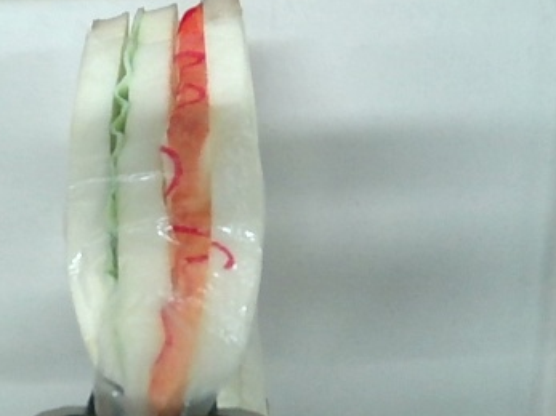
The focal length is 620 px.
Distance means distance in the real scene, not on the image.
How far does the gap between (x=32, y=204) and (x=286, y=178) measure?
0.382 ft

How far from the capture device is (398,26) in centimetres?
27.9

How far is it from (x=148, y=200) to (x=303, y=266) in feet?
0.523

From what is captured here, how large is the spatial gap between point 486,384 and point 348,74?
0.177 meters

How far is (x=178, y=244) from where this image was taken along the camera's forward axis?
145 mm

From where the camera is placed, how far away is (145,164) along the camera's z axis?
15.8 cm

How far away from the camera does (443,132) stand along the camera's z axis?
0.970 ft

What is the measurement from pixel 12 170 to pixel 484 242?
8.89 inches

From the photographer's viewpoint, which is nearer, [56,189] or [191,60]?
[191,60]

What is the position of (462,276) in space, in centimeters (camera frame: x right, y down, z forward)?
(8.9, 3.3, 31.7)

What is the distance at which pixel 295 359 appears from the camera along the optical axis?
12.39 inches

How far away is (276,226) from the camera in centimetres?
29.4

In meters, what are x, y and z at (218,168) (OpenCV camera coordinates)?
(-0.015, -0.010, 0.155)

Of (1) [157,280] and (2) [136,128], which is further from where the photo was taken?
(2) [136,128]

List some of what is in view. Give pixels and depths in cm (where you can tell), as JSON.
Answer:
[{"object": "clear-wrapped sandwich", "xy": [165, 207]}, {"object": "cream tray", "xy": [446, 191], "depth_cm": 30.4}]

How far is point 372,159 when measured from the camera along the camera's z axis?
0.963ft

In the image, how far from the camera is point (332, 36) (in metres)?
0.275

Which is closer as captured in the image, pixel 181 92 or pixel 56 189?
pixel 181 92
